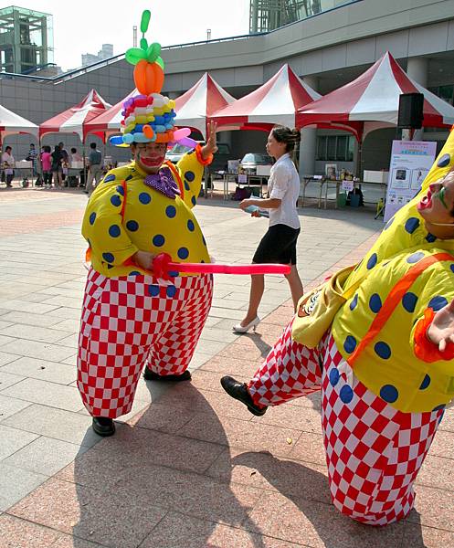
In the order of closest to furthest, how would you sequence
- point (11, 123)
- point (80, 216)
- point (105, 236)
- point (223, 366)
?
1. point (105, 236)
2. point (223, 366)
3. point (80, 216)
4. point (11, 123)

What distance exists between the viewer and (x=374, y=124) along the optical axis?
17.1 metres

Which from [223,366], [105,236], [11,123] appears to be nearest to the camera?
[105,236]

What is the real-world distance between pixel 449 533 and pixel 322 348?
96 centimetres

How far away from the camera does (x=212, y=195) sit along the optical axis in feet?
61.6

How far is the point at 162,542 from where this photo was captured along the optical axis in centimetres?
232

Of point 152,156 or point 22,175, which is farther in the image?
point 22,175

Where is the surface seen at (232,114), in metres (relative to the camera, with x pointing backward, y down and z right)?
(-15.62, -4.41, 0.15)

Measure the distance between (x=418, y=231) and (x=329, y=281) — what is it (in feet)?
1.69

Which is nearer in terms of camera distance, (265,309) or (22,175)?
(265,309)

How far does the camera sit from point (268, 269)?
102 inches

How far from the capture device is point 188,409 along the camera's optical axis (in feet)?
11.5

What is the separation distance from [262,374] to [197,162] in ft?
4.98

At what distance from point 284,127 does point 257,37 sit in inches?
1067

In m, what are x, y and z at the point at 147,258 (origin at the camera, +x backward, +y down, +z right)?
(-2.87, -0.08, -0.40)

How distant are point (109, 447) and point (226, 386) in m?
0.72

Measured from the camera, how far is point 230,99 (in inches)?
732

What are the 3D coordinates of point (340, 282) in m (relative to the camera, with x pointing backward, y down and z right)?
(-2.46, 0.04, 0.49)

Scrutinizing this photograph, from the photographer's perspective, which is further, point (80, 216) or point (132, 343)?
point (80, 216)

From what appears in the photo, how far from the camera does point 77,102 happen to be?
32.9 meters

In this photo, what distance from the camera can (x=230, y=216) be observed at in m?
13.5

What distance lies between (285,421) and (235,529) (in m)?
1.05

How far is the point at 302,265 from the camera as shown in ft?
26.1
